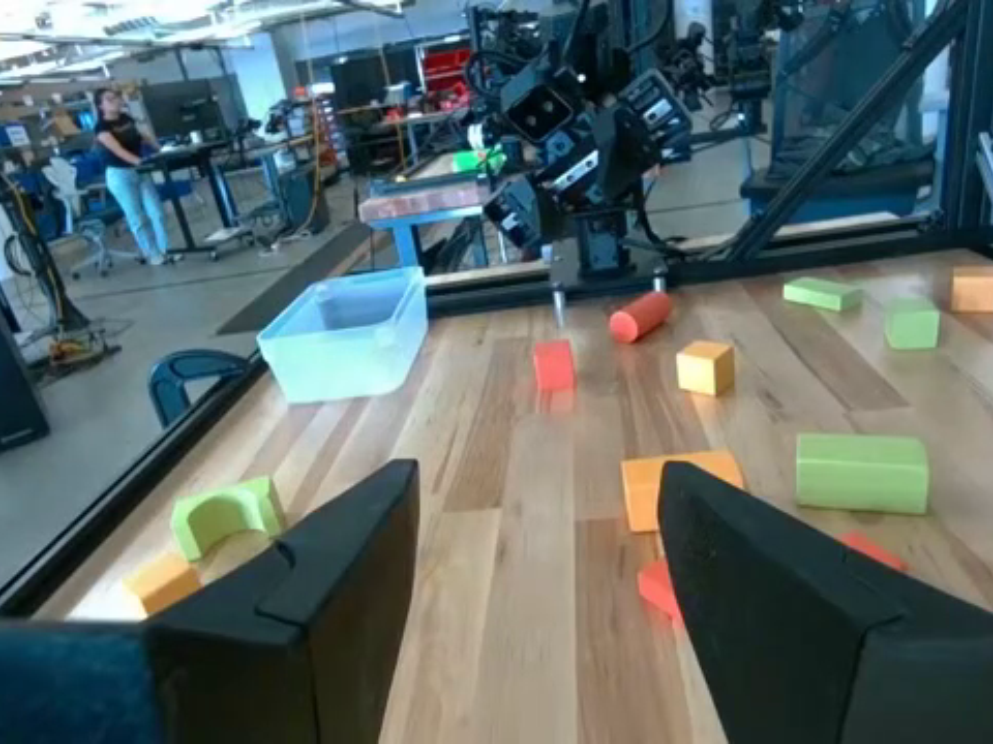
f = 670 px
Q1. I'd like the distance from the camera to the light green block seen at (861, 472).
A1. Judging by eye, the light green block seen at (861, 472) is 338 millimetres from the camera.

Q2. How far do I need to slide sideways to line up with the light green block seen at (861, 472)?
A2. The off-center distance of the light green block seen at (861, 472) from the gripper centerline is 178 millimetres right.

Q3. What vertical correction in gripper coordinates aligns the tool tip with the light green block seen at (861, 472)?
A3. In the tool frame, the vertical correction needed to align with the light green block seen at (861, 472) is 105 millimetres down.

